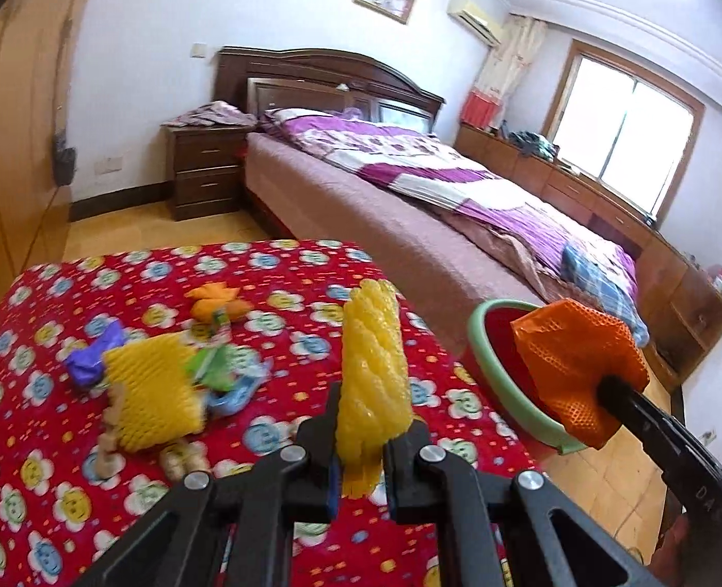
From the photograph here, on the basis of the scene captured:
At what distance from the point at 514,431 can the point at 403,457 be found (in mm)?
290

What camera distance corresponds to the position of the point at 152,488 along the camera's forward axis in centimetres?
15.6

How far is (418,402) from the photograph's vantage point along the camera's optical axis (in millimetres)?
280

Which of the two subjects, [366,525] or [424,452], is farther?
[366,525]

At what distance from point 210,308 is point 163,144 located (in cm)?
178.6

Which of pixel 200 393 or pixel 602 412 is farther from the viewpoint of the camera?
pixel 200 393

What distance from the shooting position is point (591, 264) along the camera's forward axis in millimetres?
751

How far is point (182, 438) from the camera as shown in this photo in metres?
0.197

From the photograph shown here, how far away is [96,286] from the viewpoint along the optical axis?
0.945 feet

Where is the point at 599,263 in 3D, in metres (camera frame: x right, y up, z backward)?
(1.095, 0.156, -1.157)

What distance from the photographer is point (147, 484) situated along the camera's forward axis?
157mm

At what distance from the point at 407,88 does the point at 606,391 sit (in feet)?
9.306

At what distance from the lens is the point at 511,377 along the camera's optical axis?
0.494 m

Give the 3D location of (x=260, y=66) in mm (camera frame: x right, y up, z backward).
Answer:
(-617, 1395, -1508)

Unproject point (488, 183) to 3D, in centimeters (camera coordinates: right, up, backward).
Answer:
(75.5, 66.6, -170.2)

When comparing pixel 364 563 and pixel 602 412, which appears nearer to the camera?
pixel 602 412

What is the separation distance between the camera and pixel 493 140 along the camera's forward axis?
283.4cm

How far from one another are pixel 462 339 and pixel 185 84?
6.248 feet

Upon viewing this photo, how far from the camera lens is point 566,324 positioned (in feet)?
0.467

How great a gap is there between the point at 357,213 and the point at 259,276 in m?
0.686

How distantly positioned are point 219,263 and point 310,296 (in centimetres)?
13.1

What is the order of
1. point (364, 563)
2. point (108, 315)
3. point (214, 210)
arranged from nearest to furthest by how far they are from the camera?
point (364, 563) → point (108, 315) → point (214, 210)

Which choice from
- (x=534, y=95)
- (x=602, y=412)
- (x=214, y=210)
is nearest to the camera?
(x=602, y=412)
